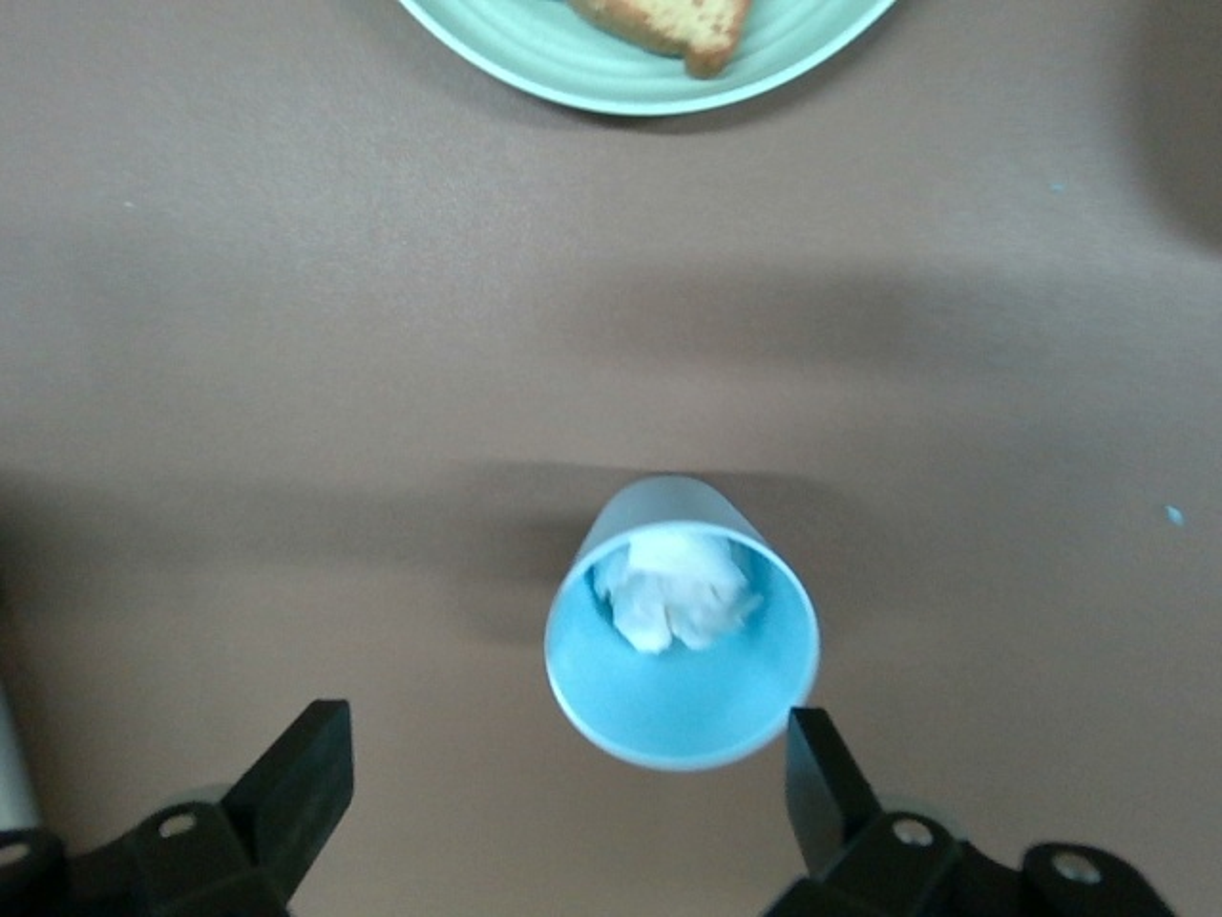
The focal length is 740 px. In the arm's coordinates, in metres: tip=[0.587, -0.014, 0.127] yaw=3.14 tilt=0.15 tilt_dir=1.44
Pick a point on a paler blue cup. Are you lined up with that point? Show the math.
Paler blue cup: pixel (680, 707)
Spot straight below the gripper: (593, 574)
Gap right in the picture ≈ 0.029 m
Gap up in the picture ≈ -0.034 m
Picture right, in the arm's axes = (cos(yaw), sin(yaw)) = (cos(3.14), sin(3.14)) = (-1.000, 0.002)
Picture up, in the arm's axes = (-sin(yaw), cos(yaw)) = (-0.002, -1.000)
Move = gap right × picture right + gap up × picture up = 0.029 × (-1.000, 0.002) + (-0.034) × (-0.002, -1.000) = (-0.029, 0.034) m
Target = tip + move = (0.587, -0.014) + (-0.029, 0.034) = (0.558, 0.020) m
Distance to move = √((-0.029)² + 0.034²) = 0.045 m
Lined up (within 0.02 m)? 0.045 ≥ 0.02, so no
